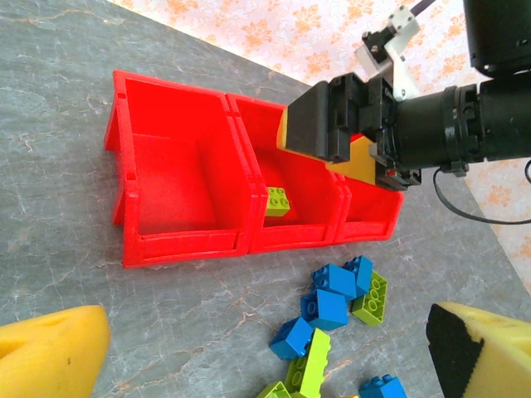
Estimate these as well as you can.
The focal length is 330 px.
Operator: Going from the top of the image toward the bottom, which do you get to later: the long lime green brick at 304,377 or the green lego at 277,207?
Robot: the long lime green brick
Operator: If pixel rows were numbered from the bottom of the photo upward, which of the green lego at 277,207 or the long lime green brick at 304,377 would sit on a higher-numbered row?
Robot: the green lego
